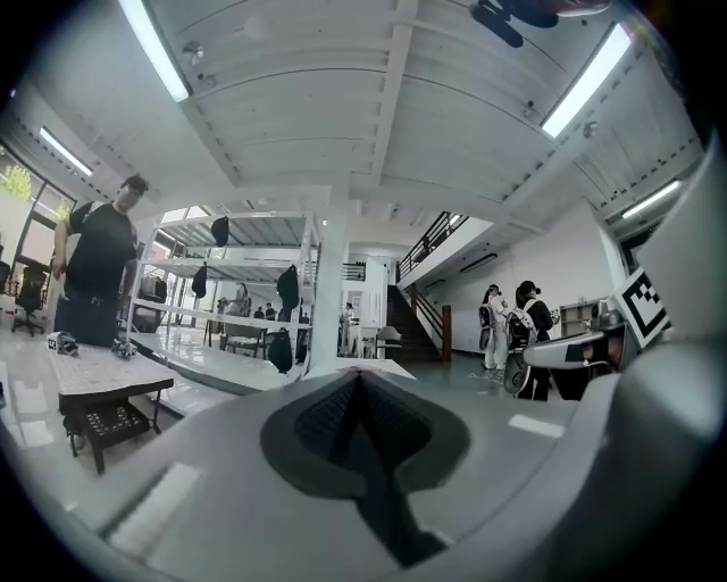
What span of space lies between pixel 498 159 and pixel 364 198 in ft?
5.73

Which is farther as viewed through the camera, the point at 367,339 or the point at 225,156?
the point at 367,339

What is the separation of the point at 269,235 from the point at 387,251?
24.364 feet

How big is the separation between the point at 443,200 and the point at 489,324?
235.8 cm

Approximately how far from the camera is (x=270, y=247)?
1769 millimetres

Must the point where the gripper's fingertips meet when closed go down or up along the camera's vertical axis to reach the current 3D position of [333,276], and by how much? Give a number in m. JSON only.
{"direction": "up", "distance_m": 0.166}

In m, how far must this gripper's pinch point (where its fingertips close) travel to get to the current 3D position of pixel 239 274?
1.69

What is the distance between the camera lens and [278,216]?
3.939 feet

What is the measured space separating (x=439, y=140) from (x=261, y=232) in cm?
205.0

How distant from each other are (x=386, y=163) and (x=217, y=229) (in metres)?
1.90

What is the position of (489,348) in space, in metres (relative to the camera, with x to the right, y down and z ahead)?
(2.376, 1.104, 2.620)

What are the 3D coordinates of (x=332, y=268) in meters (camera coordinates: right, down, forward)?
(-0.268, -0.191, 1.628)

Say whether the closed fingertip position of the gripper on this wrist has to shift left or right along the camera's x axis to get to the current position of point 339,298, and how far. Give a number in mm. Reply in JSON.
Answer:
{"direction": "left", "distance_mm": 202}

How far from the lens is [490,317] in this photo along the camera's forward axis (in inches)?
107.21

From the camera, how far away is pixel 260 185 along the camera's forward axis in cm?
182.0

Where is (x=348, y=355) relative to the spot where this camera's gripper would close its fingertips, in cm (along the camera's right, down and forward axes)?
(-30.9, 164.3, 406.1)

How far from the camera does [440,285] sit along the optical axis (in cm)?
606.0

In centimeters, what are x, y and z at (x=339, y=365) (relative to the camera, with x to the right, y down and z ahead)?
(-15.0, 55.2, 115.9)

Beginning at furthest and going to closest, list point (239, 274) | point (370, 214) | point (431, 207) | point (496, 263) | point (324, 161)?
1. point (370, 214)
2. point (496, 263)
3. point (431, 207)
4. point (324, 161)
5. point (239, 274)

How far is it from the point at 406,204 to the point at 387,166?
0.54 m

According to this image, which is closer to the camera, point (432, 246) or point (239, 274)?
point (239, 274)

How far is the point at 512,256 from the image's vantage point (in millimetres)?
3062

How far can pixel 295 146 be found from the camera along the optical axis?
4.972 ft

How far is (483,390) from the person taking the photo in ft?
5.41

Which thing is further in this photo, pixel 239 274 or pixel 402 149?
pixel 402 149

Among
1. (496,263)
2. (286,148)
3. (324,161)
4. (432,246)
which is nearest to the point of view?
(286,148)

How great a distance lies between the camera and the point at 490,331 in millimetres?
2634
